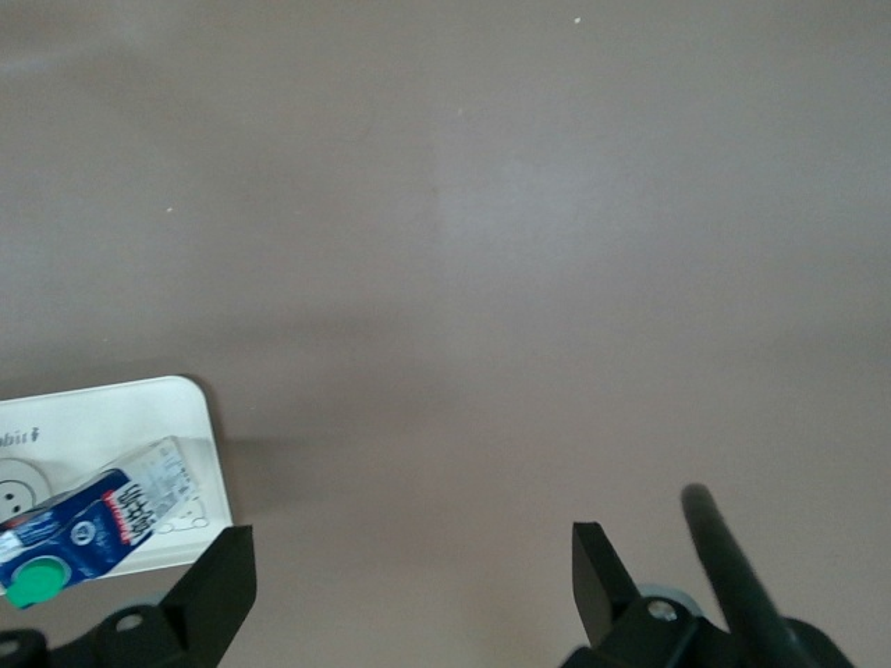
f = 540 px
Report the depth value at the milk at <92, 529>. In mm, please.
about 435 mm
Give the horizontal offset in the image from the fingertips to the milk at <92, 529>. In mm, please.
left: 277 mm
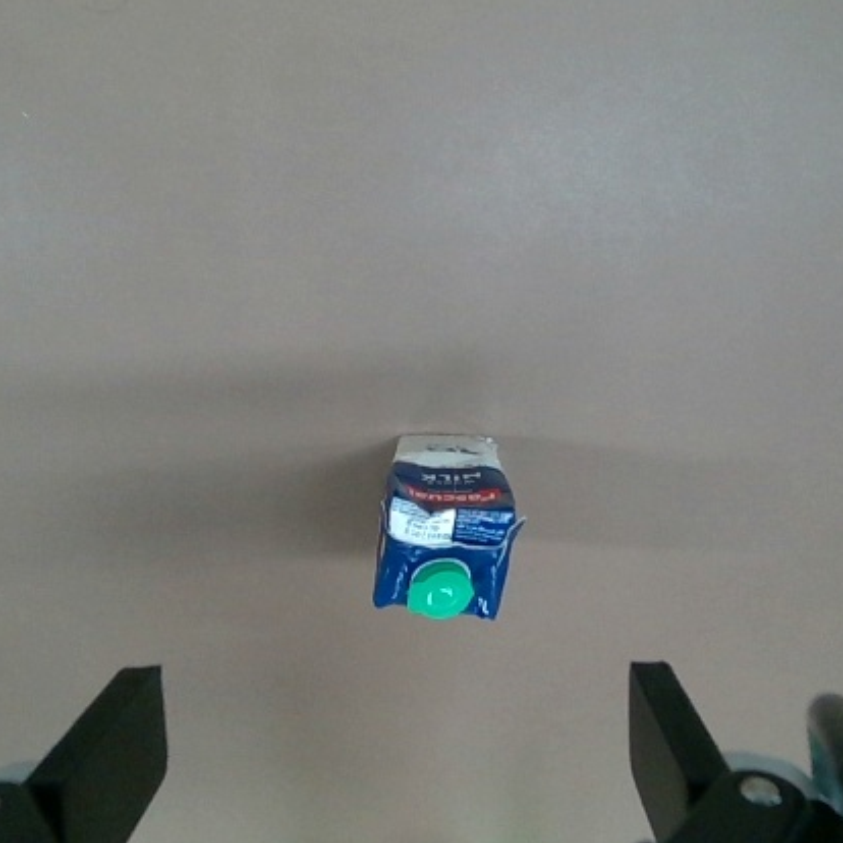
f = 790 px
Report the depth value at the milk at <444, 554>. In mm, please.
about 414 mm
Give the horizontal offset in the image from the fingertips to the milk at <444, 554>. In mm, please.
right: 11 mm
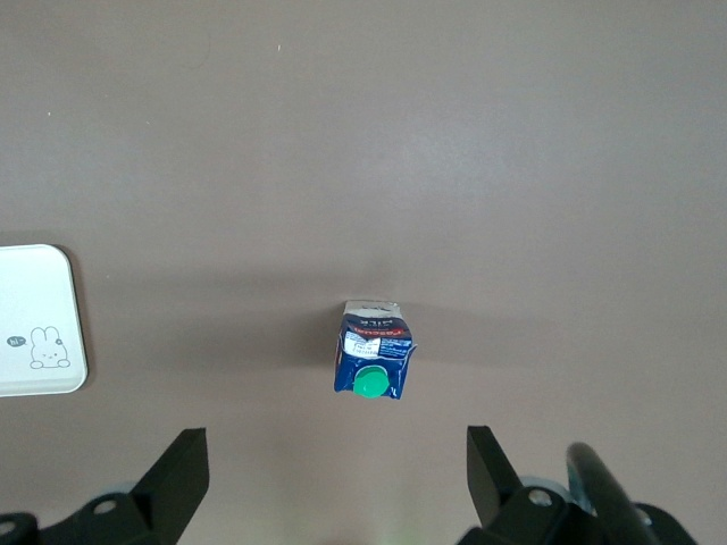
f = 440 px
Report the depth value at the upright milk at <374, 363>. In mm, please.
about 427 mm
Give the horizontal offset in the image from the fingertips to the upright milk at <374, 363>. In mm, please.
right: 21 mm
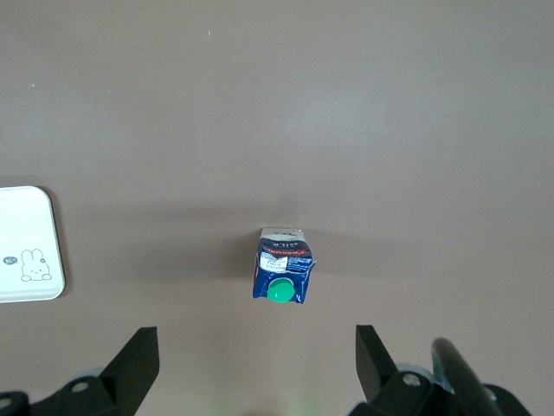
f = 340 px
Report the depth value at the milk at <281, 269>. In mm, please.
about 422 mm
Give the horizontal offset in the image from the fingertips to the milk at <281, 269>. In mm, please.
right: 17 mm
